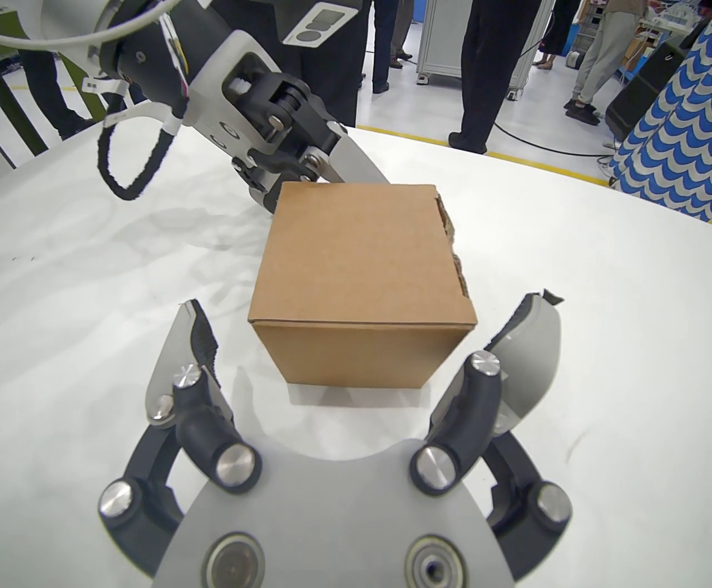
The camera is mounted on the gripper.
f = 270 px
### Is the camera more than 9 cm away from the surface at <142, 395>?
yes

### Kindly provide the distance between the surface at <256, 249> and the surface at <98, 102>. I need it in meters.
It comes to 0.461 m.

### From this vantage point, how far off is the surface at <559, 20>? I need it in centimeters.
About 279.8 cm from the camera.

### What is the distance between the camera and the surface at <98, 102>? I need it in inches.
It's about 16.2 in away.

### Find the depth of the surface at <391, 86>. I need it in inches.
About 91.2 in.

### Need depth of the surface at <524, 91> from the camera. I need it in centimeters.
Somewhere near 245.1 cm.

